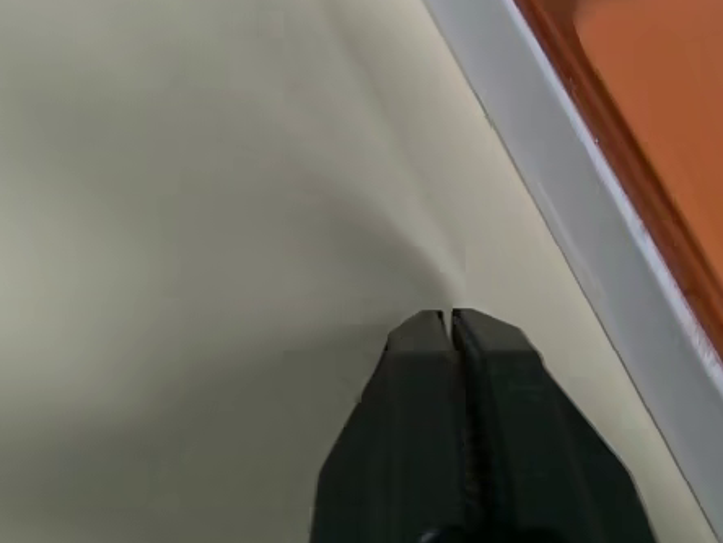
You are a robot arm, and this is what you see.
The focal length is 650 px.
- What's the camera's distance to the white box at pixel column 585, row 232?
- 112mm
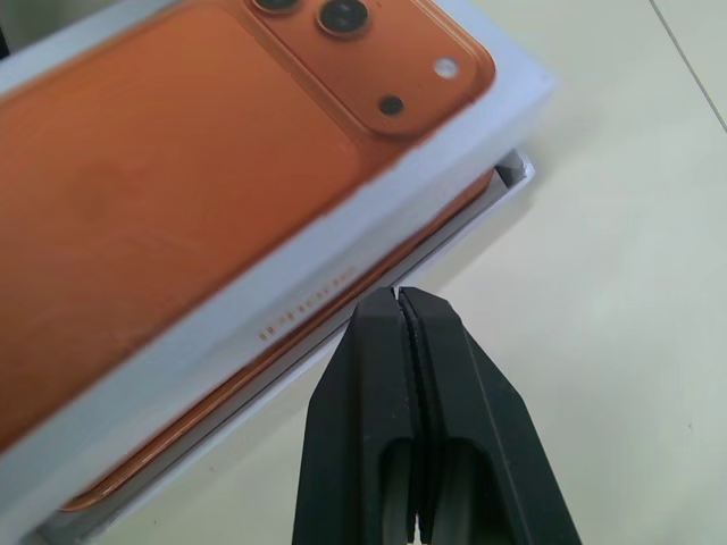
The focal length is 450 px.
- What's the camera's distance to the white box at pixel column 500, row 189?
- 163mm
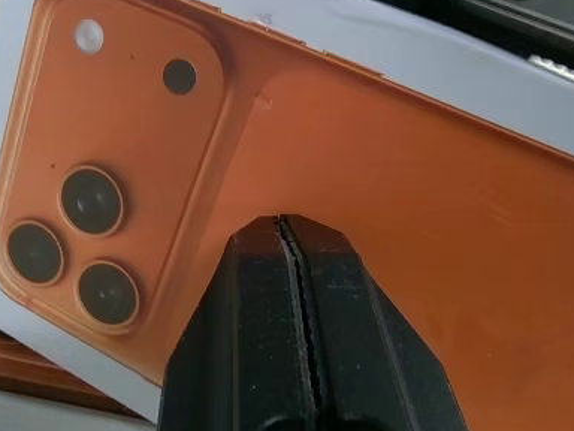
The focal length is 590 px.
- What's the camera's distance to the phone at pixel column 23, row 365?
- 140mm
